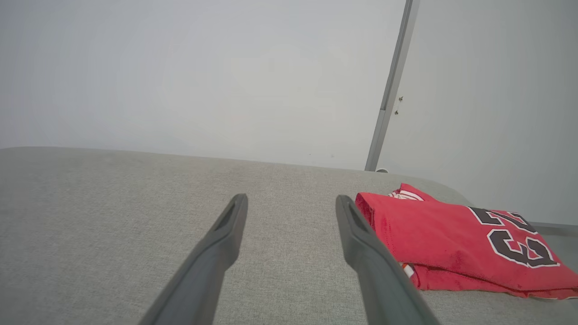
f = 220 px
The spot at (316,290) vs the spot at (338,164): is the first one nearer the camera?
yes
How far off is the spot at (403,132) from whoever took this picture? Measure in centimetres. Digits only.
69.3
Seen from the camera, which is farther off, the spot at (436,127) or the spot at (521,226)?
spot at (436,127)
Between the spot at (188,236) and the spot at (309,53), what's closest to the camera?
spot at (188,236)
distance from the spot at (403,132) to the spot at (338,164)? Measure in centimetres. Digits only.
23.9
